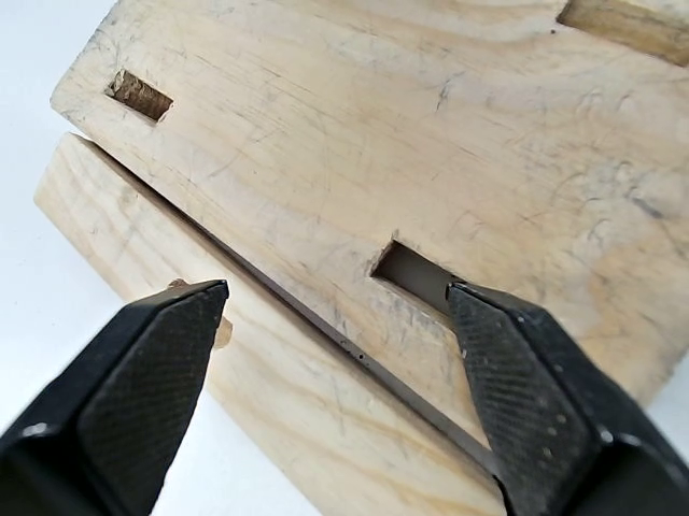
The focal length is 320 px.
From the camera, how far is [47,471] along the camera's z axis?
0.11 m
